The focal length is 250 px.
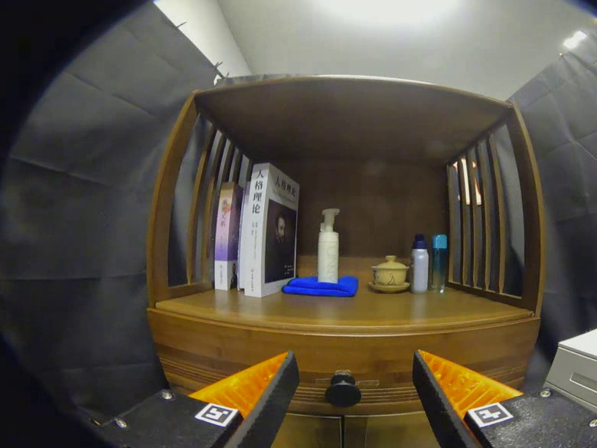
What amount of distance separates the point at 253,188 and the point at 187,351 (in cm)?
33.4

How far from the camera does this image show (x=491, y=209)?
37.6 cm

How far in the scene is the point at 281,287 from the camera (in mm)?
493

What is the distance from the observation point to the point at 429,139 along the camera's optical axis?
47.0 centimetres

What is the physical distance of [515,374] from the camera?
17.5cm

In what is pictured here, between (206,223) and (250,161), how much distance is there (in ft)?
0.89

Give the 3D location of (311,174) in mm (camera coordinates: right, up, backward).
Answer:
(30, 157, -679)

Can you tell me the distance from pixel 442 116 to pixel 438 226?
0.36m

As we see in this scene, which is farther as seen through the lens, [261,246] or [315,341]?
[261,246]

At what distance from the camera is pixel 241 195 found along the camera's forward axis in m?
0.54

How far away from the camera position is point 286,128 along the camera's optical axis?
500 mm

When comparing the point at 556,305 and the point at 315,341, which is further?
the point at 556,305

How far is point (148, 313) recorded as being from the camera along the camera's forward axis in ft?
0.94

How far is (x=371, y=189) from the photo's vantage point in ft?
2.12

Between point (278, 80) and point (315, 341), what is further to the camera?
point (278, 80)

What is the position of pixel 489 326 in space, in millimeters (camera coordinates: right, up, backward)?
(221, -138, -209)

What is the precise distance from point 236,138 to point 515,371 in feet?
2.36
